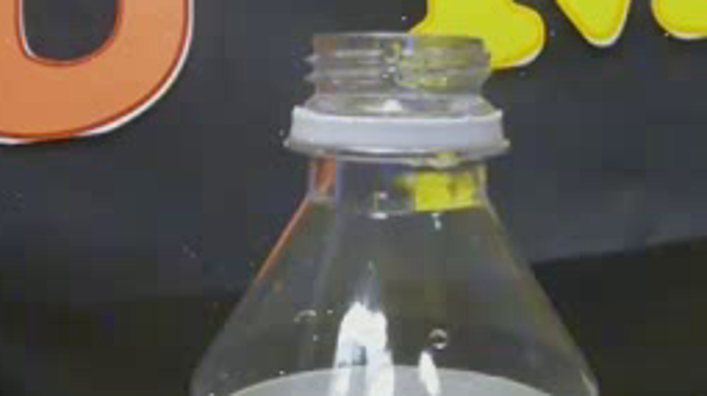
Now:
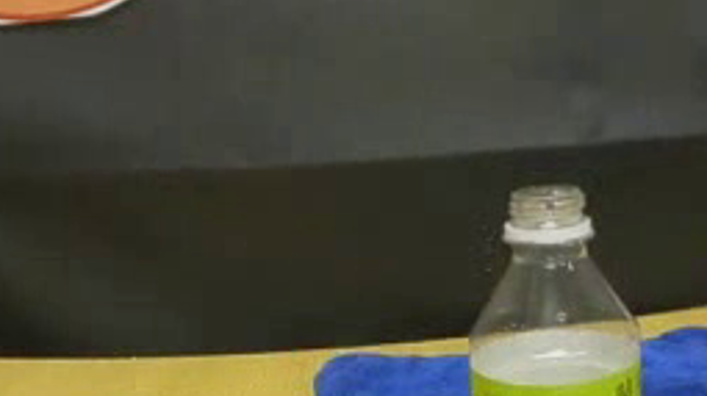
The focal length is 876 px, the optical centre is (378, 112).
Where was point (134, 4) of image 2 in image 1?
[148, 117]
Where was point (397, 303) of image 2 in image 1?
out of view
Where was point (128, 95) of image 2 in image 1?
[150, 213]
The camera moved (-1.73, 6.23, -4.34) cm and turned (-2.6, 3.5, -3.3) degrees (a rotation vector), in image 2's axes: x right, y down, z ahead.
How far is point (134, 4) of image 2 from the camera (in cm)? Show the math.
Match in image 1: (148, 117)
Lens distortion: too large to triangulate
Estimated depth ≈ 67.9 cm
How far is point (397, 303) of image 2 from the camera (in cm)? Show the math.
Match in image 1: out of view, so can't triangulate
Estimated depth ≈ 69.1 cm
